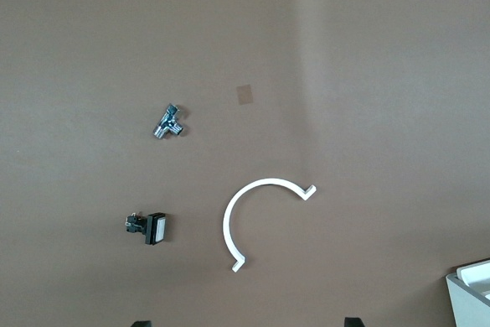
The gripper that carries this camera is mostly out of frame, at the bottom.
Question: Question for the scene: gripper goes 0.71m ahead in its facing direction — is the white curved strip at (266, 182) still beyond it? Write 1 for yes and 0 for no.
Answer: 0

